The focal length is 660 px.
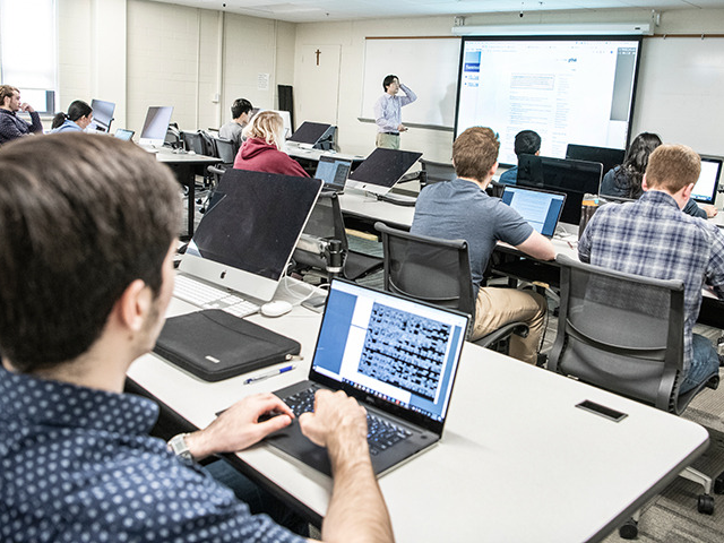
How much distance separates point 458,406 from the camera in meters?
1.40

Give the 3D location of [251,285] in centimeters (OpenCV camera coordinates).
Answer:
(-33, 4, 199)

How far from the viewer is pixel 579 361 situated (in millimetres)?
2339

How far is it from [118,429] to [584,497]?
0.77m

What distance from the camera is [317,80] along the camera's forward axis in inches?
433

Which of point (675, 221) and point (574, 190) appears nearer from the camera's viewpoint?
point (675, 221)

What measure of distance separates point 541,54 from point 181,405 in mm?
7746

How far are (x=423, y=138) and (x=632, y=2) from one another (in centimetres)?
335

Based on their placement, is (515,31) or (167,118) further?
(515,31)

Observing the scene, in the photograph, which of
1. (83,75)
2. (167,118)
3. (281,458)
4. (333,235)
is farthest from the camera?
(83,75)

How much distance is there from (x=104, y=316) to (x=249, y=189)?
1.48 meters

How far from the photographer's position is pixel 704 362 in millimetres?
2315

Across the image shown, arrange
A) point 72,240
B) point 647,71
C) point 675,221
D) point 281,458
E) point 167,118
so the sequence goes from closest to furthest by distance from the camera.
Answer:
point 72,240 < point 281,458 < point 675,221 < point 167,118 < point 647,71

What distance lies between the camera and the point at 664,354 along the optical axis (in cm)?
212

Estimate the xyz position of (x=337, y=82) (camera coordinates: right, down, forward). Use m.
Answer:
(-0.39, -3.05, 10.65)

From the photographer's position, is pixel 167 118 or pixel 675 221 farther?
pixel 167 118

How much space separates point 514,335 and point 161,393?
6.11 ft

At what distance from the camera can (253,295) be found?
6.47ft

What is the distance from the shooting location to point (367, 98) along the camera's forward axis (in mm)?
10196

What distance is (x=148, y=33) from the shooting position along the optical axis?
9.32m

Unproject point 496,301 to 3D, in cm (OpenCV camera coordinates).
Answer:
(57, 13, 280)

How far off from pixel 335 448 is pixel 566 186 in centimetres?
296

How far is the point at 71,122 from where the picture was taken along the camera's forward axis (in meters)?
5.67
